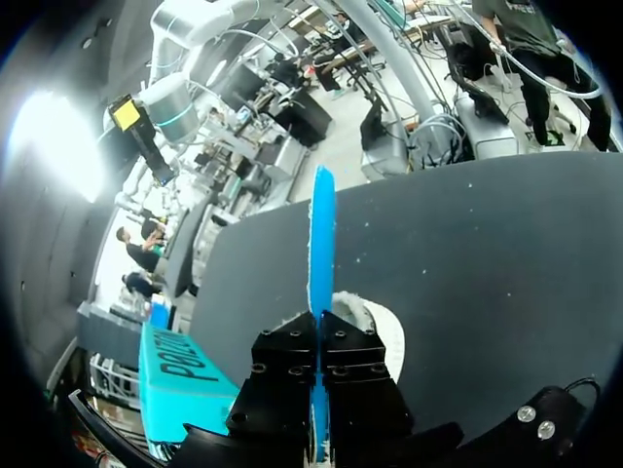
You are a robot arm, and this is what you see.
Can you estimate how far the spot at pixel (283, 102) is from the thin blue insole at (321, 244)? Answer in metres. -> 2.105 m
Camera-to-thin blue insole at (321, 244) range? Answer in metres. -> 0.109 m
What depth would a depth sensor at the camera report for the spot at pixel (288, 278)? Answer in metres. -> 0.288 m
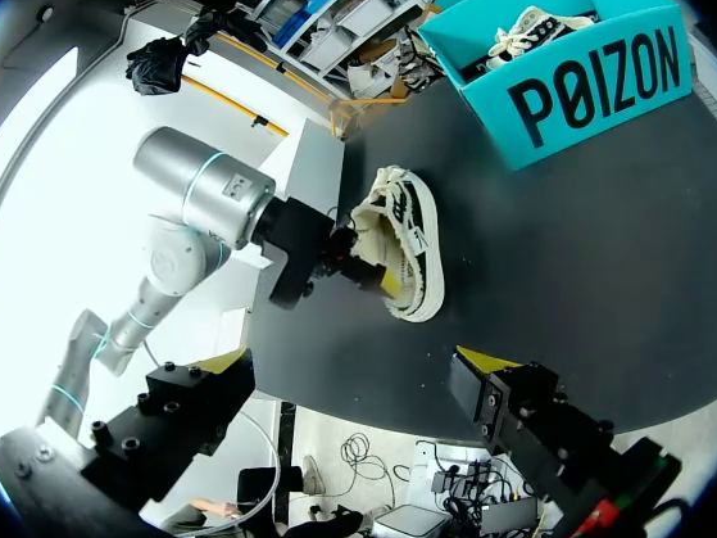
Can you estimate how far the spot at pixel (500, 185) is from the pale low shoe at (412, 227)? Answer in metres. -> 0.142 m
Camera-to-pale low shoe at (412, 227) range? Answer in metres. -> 0.353 m
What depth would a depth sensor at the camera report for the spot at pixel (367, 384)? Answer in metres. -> 0.388 m
